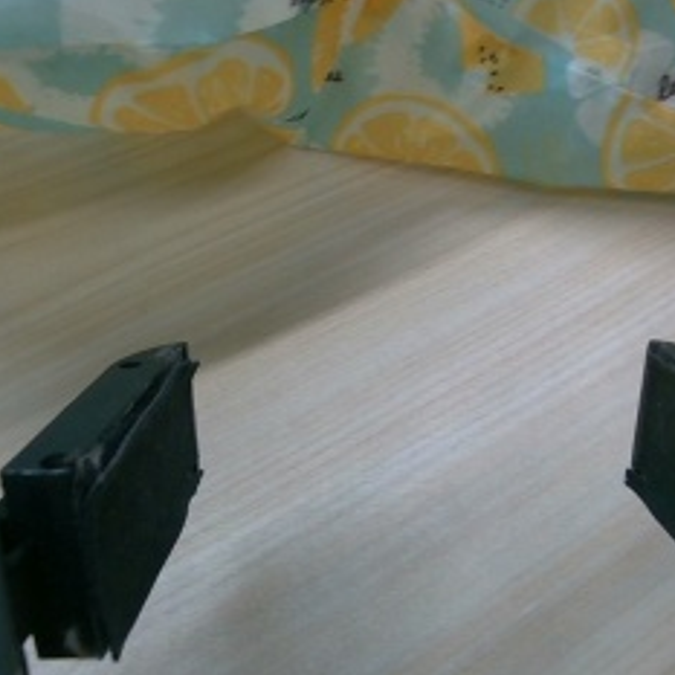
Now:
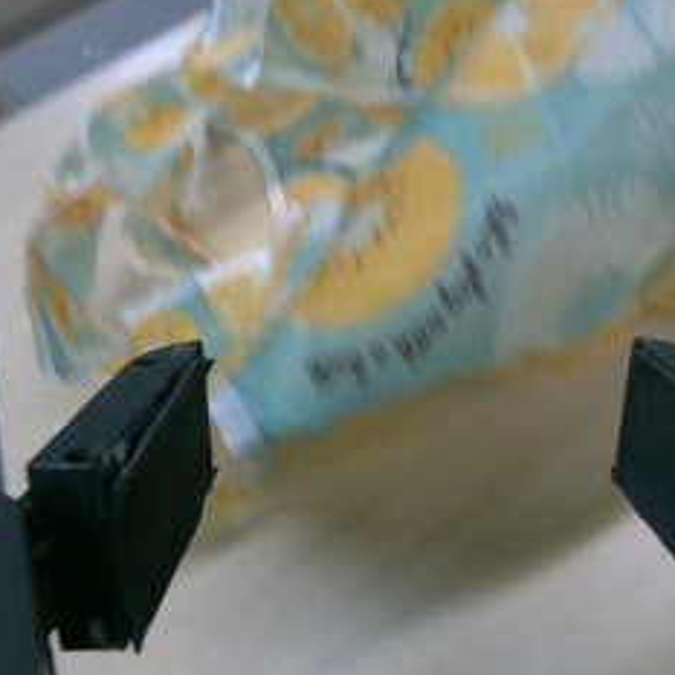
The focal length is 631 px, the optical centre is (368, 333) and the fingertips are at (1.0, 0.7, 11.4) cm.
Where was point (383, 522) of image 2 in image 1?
[17, 327]
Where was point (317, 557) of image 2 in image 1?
out of view
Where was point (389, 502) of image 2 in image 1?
[24, 309]
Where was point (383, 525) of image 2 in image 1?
[17, 330]
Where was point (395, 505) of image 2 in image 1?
[30, 312]
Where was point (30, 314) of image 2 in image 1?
out of view
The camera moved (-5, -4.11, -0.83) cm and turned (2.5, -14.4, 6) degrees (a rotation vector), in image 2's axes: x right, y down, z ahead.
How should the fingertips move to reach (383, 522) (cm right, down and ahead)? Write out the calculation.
Match in image 1: (17, 327)
Lens distortion: small
With the camera's turn undone = (17, 327) rotated by (-2.5, 14.4, -6) degrees = (205, 379)
Shift in x = 205 - 383 = -178 px
Pixels from centre = 205 - 368 = -163 px
Depth = (focal length * move right - pixels from centre * move ahead) / shift = (631 * (-5) - (-163) * (-0.83)) / (-178) = (-3155 - 135.29) / (-178) = -3290.29 / (-178) = 18.5 cm
Right of the camera = (x - centre x) * depth / focal length = (383 - 368) * 18.5 / 631 = 0.4 cm
Down from the camera = (y - centre y) * depth / focal length = (522 - 333) * 18.5 / 631 = 5.5 cm
Offset = (right, down, depth) - fingertips = (0.4, 5.5, 18.5) - (1.0, 0.7, 11.4) = (-0.6, 4.8, 7.1) cm
Between the fingers? no
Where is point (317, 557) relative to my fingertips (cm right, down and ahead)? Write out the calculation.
Match in image 1: out of view, so can't triangulate
Depth ≈ 17.8 cm
Right of the camera = (x - centre x) * depth / focal length = (317 - 368) * 17.8 / 631 = -1.4 cm
Down from the camera = (y - centre y) * depth / focal length = (557 - 333) * 17.8 / 631 = 6.3 cm
Offset = (right, down, depth) - fingertips = (-1.4, 6.3, 17.8) - (1.0, 0.7, 11.4) = (-2.4, 5.6, 6.4) cm
Between the fingers? no
